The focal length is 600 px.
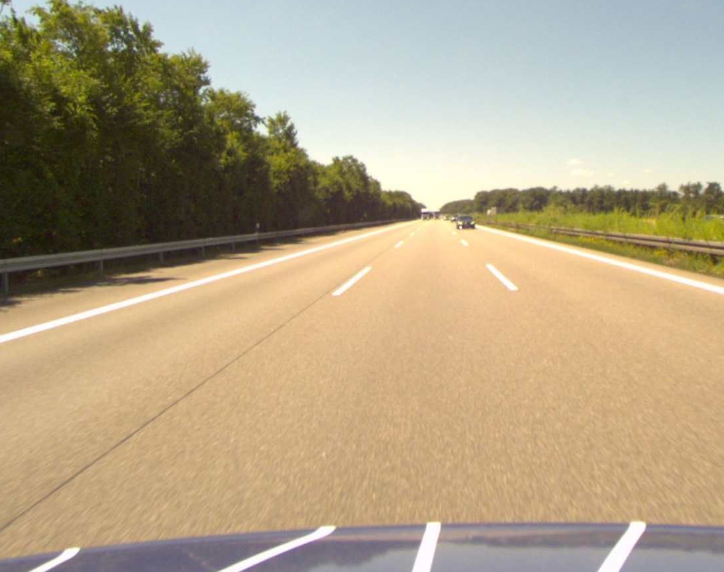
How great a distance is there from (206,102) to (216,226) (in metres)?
6.77

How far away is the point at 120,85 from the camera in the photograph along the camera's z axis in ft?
78.4

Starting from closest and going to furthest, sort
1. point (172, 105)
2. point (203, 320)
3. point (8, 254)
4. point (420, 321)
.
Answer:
point (420, 321), point (203, 320), point (8, 254), point (172, 105)

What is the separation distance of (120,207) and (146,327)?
51.2 ft

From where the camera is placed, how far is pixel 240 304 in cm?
1220

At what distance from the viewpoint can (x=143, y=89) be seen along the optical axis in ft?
84.5

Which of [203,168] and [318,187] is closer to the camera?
[203,168]

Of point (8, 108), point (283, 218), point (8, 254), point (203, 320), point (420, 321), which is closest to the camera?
point (420, 321)

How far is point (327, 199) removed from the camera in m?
68.5

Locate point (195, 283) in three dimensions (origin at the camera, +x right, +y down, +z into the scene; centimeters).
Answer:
(-419, -14, 1641)

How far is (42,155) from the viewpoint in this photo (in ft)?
71.3

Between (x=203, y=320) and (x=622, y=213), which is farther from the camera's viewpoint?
(x=622, y=213)

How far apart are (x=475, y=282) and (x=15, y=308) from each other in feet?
31.5

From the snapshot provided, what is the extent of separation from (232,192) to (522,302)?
27.7 m

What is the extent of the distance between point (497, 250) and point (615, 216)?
5.31 metres

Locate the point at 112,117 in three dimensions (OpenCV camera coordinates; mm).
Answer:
(-8464, -5921, 21619)

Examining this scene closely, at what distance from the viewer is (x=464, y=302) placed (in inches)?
434

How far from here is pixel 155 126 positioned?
84.8 ft

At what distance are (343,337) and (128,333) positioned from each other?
11.1ft

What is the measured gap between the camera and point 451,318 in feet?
31.1

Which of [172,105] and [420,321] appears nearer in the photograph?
[420,321]

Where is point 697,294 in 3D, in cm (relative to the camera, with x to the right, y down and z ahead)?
(628, 16, 1060)

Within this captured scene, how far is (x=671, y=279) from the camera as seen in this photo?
42.5 feet
